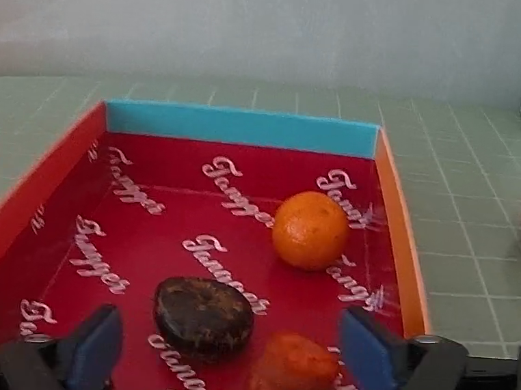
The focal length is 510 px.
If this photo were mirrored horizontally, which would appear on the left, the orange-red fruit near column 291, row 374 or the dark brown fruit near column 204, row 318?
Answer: the orange-red fruit
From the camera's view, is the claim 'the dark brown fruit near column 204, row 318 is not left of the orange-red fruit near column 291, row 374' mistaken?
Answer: yes
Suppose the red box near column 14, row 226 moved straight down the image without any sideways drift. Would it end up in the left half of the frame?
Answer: yes
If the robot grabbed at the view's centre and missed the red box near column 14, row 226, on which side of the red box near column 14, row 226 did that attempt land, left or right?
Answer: right
